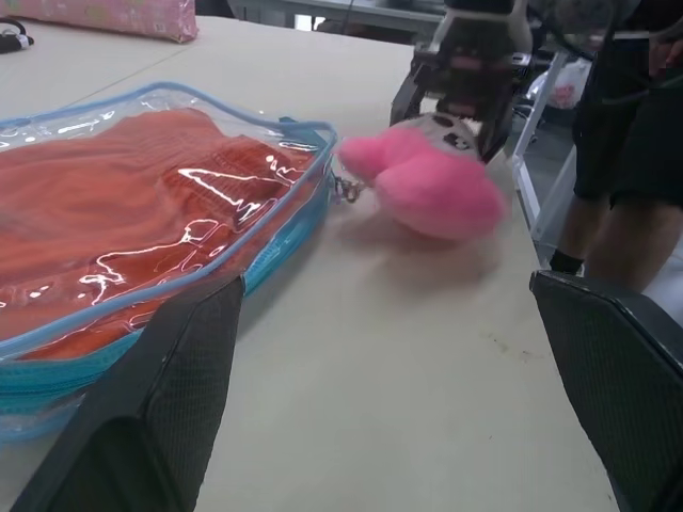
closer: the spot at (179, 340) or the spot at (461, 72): The spot at (179, 340)
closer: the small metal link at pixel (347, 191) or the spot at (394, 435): The spot at (394, 435)
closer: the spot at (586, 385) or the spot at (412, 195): The spot at (586, 385)
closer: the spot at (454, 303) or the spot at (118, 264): The spot at (118, 264)
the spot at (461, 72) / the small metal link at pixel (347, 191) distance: 11.5 cm
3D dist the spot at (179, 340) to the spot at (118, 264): 12.3 cm
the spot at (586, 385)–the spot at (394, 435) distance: 9.0 cm
